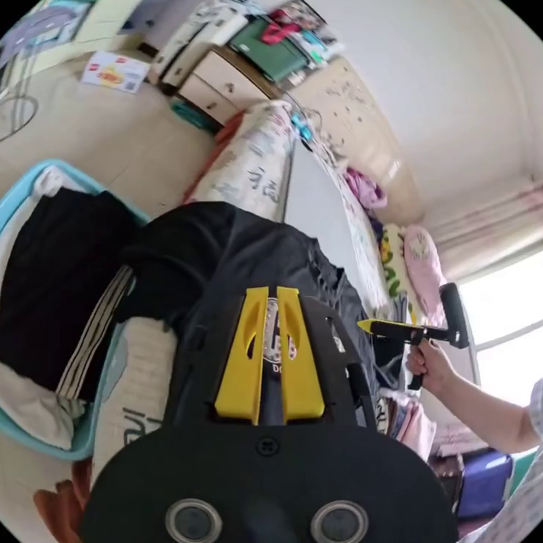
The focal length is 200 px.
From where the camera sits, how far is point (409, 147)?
5.301 ft

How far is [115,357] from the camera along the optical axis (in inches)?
7.82

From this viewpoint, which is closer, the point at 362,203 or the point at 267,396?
the point at 267,396

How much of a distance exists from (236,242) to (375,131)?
2010 millimetres

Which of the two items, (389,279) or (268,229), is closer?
(268,229)

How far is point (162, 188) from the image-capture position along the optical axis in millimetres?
851

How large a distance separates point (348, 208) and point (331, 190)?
31.4 cm

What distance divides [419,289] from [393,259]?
1.126 feet

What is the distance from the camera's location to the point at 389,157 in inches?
67.72

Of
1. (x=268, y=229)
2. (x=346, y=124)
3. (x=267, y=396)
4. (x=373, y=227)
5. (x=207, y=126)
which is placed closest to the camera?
(x=267, y=396)

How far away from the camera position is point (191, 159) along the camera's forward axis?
1.04 m

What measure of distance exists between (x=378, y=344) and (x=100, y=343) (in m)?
0.90

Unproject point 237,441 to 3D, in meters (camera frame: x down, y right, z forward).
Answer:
(0.047, -0.010, 0.044)

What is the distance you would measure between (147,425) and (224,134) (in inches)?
54.04

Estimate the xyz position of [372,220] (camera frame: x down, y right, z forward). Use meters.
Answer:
(-0.539, 1.039, 1.937)

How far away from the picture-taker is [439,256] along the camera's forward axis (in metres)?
1.78

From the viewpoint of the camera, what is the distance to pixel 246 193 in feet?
1.59

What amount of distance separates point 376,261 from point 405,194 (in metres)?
1.32

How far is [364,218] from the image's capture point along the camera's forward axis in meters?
1.67

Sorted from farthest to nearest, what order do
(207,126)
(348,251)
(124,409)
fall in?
(207,126) > (348,251) > (124,409)

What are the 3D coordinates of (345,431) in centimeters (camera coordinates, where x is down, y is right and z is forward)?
(4.6, 2.2, 4.6)

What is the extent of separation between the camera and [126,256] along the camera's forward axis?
0.30m
